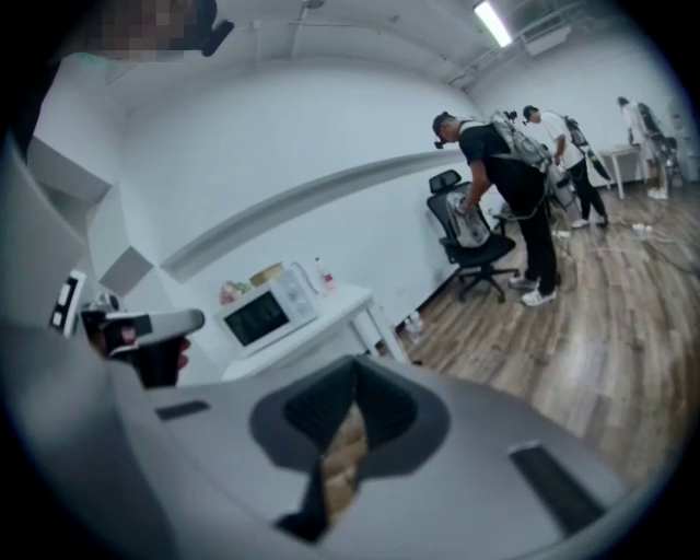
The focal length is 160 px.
(1) Tell me: the point at (406,252) or the point at (240,251), which is nearer the camera?
Solution: the point at (240,251)
(2) I'd like to know which is nearer the camera: the point at (228,341) or the point at (461,153).
Solution: the point at (228,341)
(3) am i right that the point at (413,331) is further from camera than the point at (256,260)
Write 1 for yes and 0 for no.
Solution: 1
(4) What's the z-distance of the point at (459,236) from the camera?
Solution: roughly 1.29 m
(5) how far away is the point at (461,153) from the point at (406,252)
Solution: roughly 2.05 m
